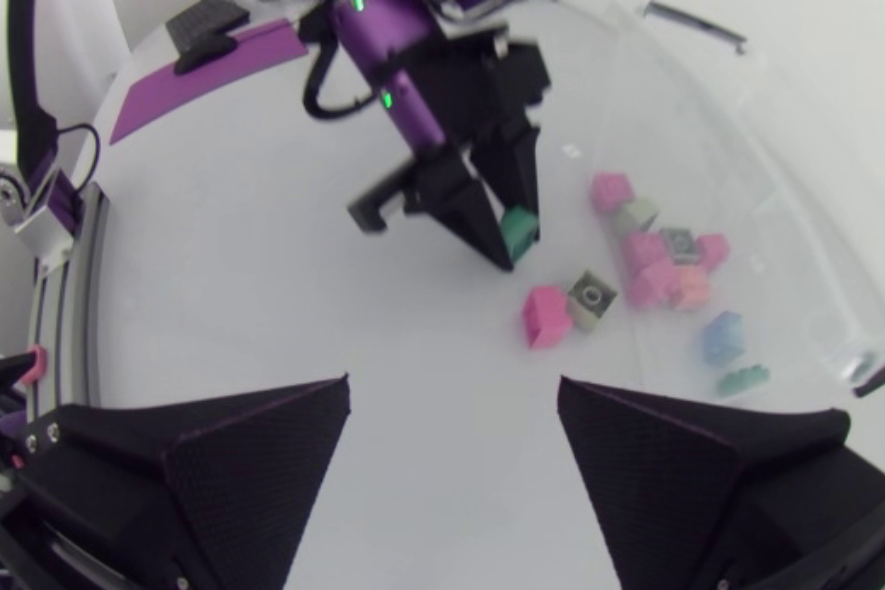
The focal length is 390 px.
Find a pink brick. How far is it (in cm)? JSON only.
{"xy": [544, 316], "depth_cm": 24.0}
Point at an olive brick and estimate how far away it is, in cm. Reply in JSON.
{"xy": [594, 297], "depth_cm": 26.5}
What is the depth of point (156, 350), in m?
0.24
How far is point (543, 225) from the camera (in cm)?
31.8
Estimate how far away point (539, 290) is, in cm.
24.8
